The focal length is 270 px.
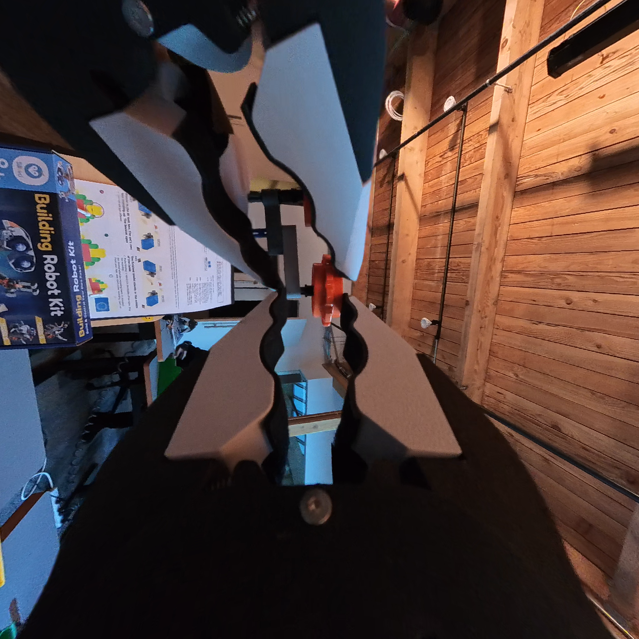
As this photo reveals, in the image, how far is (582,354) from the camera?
1.837m

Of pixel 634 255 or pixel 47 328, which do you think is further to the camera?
pixel 634 255

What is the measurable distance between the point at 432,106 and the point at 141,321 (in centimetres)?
390.1

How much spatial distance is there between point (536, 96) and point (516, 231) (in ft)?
3.255

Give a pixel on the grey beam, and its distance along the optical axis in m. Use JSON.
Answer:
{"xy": [290, 263], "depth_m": 0.146}

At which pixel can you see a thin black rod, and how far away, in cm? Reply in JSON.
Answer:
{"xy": [452, 221], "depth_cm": 279.8}

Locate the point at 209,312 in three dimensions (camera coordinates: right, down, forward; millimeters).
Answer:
(-1841, -126, 4502)

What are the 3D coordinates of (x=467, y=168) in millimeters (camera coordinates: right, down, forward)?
(1481, -1508, 2684)

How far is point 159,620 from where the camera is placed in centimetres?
3.8

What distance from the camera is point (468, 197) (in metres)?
2.682

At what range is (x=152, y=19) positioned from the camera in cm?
5.7

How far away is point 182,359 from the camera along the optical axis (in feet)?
7.560

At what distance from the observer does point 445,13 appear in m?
2.873

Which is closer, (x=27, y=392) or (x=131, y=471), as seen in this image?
(x=131, y=471)

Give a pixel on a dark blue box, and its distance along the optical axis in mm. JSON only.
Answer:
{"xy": [38, 263], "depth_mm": 441}

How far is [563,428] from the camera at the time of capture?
195.7 cm

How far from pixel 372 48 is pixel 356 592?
0.105 metres

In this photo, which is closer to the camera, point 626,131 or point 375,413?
point 375,413

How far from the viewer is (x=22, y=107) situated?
1.681 meters

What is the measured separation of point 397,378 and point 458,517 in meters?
0.038
